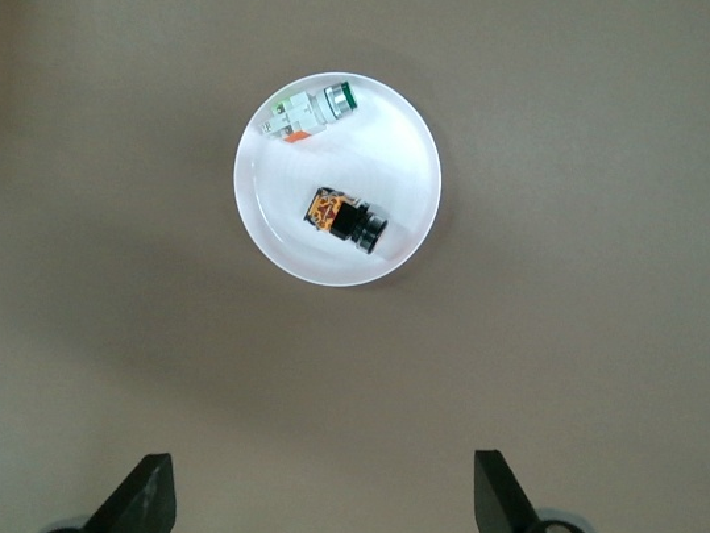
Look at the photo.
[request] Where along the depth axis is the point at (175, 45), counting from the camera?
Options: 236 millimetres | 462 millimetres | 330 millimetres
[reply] 462 millimetres
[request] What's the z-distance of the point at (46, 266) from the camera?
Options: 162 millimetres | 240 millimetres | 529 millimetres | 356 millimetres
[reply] 529 millimetres
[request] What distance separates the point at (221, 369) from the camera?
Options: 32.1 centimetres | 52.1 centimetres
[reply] 52.1 centimetres
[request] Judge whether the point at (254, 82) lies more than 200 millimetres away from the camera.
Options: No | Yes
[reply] Yes
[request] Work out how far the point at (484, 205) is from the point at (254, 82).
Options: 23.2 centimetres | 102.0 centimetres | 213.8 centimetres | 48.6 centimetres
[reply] 23.2 centimetres
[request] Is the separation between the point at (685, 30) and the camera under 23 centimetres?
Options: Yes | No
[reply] No
